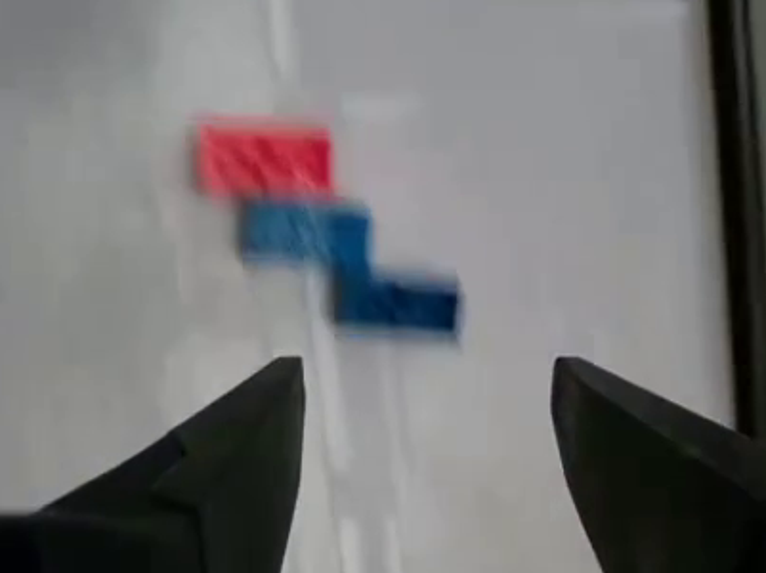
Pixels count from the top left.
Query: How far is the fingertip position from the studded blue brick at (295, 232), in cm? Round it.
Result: 20 cm
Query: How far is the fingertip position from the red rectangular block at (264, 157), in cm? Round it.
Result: 21 cm
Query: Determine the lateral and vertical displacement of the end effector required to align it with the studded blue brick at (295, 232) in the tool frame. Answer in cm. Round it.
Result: 4 cm left; 3 cm down
